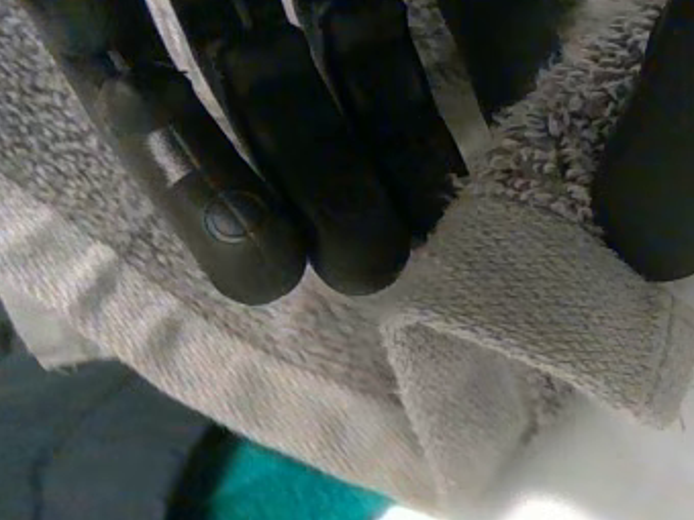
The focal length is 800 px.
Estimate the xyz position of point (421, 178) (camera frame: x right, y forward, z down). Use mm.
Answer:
(12, 125, -13)

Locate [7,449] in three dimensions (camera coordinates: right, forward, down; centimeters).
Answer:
(-8.4, 20.9, 4.8)

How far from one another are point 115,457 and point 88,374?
36 mm

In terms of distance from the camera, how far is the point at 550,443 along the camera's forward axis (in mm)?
143

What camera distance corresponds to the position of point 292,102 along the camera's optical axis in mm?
121

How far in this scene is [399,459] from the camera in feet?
0.487

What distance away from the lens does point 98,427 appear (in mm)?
209

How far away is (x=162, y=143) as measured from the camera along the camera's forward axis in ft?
0.390

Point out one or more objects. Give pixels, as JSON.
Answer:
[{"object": "towel", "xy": [568, 327]}]

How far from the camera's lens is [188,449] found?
19.7cm

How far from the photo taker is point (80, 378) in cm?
22.8

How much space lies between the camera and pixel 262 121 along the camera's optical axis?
0.398ft
